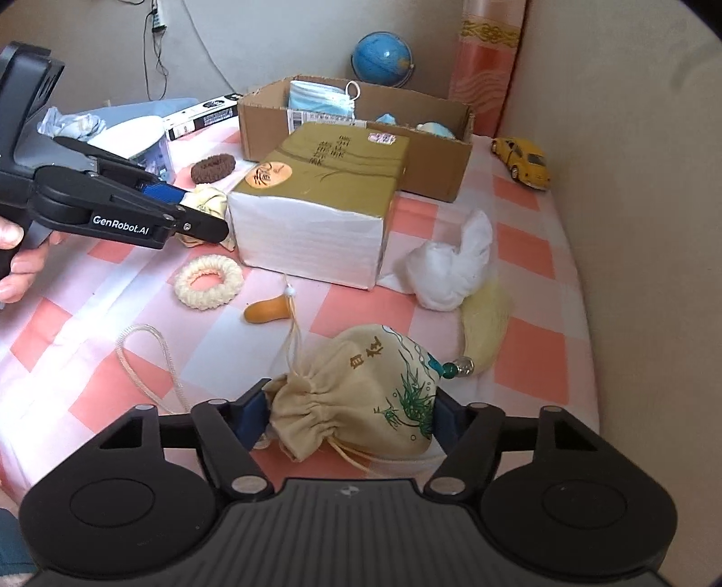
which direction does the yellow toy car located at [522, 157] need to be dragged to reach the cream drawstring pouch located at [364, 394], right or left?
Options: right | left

left

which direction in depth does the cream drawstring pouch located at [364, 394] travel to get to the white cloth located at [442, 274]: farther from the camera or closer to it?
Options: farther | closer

farther

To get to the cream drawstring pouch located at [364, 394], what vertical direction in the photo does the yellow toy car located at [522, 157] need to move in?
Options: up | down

down

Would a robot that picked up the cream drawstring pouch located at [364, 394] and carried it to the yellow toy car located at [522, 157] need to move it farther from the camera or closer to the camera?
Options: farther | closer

farther

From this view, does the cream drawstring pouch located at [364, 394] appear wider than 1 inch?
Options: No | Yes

Yes

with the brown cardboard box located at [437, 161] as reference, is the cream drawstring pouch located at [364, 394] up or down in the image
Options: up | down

down

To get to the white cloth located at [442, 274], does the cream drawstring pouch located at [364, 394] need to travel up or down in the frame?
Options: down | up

up

